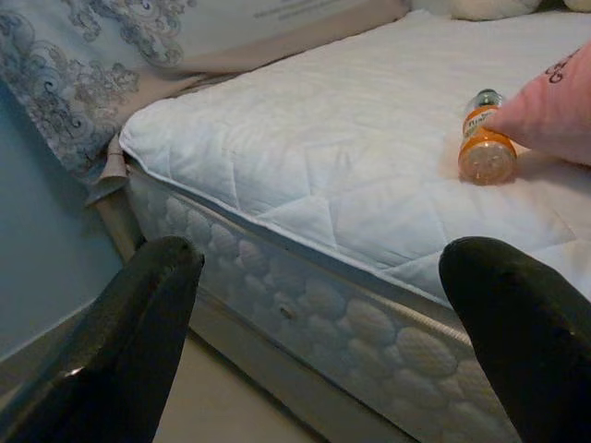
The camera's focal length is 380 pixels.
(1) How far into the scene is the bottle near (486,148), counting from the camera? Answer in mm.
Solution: 384 mm
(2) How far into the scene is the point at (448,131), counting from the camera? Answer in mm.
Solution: 505 mm
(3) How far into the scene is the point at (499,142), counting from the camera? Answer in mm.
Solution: 380 mm
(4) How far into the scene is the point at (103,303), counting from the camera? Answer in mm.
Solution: 67 mm
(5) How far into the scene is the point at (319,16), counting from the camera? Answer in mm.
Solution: 1105 mm
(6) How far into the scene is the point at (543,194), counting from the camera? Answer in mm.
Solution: 363 mm
